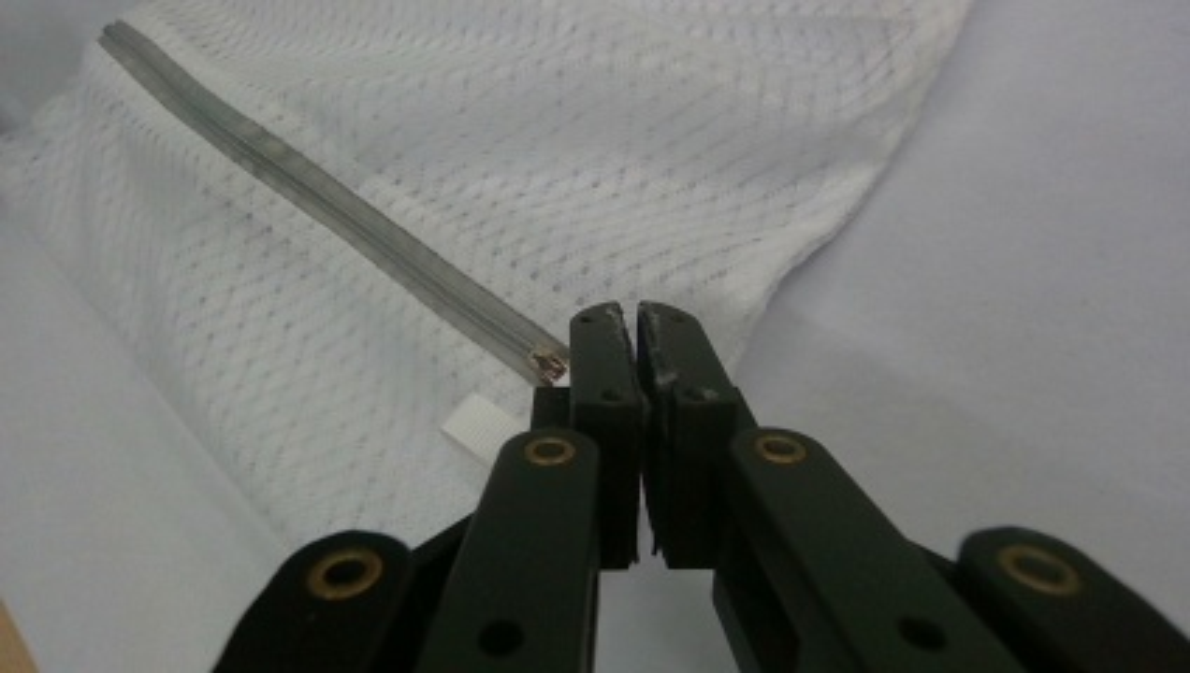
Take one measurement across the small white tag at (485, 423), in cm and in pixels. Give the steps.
Physical size ≈ 1.1 cm
Edges: (467, 448), (497, 408)
Apparent size = √((497 - 467)² + (448 - 408)²) = 50 px
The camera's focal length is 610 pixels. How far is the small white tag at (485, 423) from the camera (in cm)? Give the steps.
Distance from the camera = focal length × physical size / apparent size = 610 × 1.1 / 50 = 13.4 cm
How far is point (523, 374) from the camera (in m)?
0.131
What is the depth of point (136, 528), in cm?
16.4
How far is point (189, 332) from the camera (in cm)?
17.0
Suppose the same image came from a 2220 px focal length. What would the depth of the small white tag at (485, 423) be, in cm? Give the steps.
Distance from the camera = focal length × physical size / apparent size = 2220 × 1.1 / 50 = 48.8 cm
